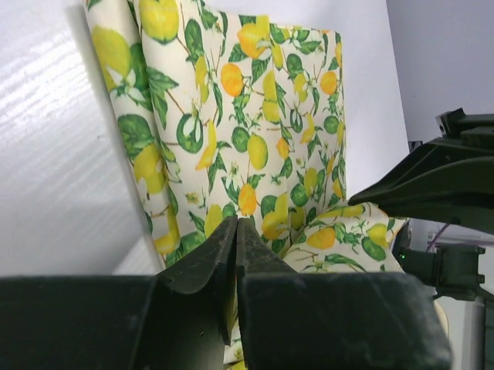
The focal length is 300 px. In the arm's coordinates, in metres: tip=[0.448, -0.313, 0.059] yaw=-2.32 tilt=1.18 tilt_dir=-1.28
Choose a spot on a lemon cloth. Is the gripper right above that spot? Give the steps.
Lemon cloth: at (227, 100)
Going straight down, the gripper lands at: (198, 219)
Gap right in the picture ≈ 0.026 m
Gap up in the picture ≈ 0.073 m
Picture right, in the arm's axes = (cos(yaw), sin(yaw)) = (cos(-2.32), sin(-2.32)) = (-0.681, -0.732)
Picture up, in the arm's axes = (-sin(yaw), cos(yaw)) = (0.732, -0.681)
Move = gap right · picture right + gap up · picture up = 0.026 · (-0.681, -0.732) + 0.073 · (0.732, -0.681) = (0.036, -0.069) m
Goal = tip + move = (0.448, -0.313) + (0.036, -0.069) = (0.484, -0.382) m
Length of the move = √(0.036² + (-0.069)²) = 0.078 m
Lined up (within 0.02 m)? 0.078 ≥ 0.02, so no
